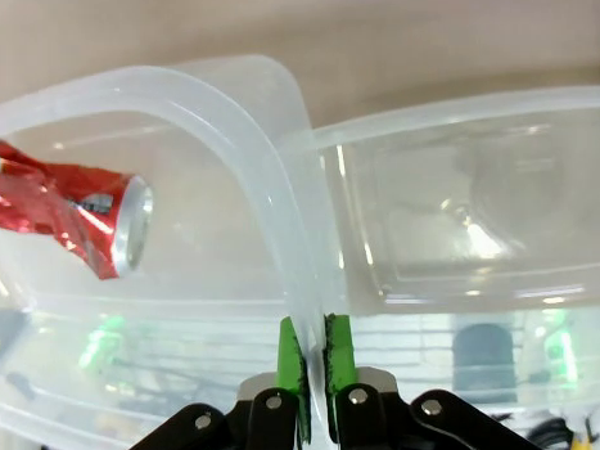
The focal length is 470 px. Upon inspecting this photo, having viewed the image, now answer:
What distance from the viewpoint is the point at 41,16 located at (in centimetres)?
33.6

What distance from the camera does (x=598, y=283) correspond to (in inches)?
12.94

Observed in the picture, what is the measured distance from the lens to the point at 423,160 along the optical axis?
0.322 meters

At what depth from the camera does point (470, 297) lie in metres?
0.367

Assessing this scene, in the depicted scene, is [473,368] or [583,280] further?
[473,368]

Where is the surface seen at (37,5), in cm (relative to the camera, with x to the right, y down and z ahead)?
(-22.8, -19.3, 33.1)

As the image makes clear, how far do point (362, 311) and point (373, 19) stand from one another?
24.2 centimetres

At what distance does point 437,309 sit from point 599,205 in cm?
16.0

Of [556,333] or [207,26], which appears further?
[556,333]

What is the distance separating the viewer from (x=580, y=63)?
25.9cm

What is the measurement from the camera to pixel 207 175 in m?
0.362

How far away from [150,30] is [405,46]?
0.188 m

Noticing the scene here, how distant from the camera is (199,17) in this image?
31.0 centimetres

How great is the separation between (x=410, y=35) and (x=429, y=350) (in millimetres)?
271

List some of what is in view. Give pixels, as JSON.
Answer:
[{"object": "crushed red can", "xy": [54, 206]}]

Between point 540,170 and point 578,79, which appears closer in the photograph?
point 578,79

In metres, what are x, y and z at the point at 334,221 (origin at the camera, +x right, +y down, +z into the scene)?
(0.027, -0.003, 0.365)

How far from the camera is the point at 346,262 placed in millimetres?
382
